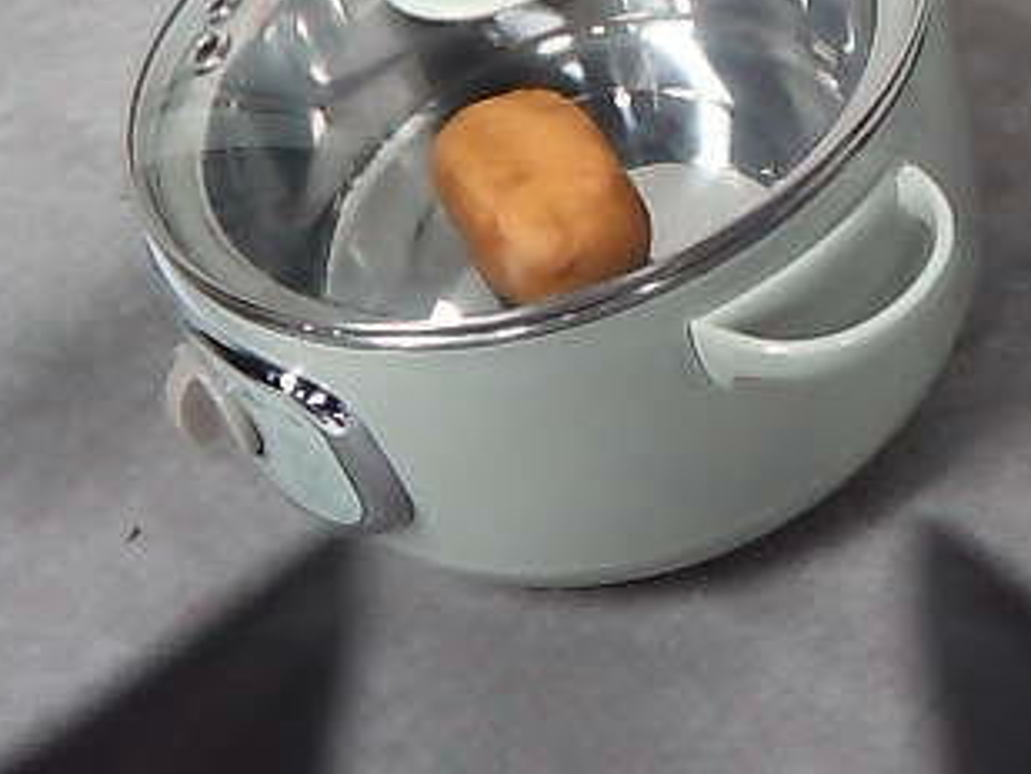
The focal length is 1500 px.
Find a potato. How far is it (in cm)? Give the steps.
Pixel: (545, 205)
Edge pixels: (464, 234), (613, 153)
Size in pixels = √((613 - 464)² + (234 - 153)²) = 170 px
True size ≈ 5.2 cm
Distance from the camera = focal length × true size / size in pixels = 1500 × 5.2 / 170 = 45.9 cm
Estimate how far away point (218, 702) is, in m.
0.092
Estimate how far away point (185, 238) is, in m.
0.417
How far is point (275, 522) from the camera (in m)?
0.512
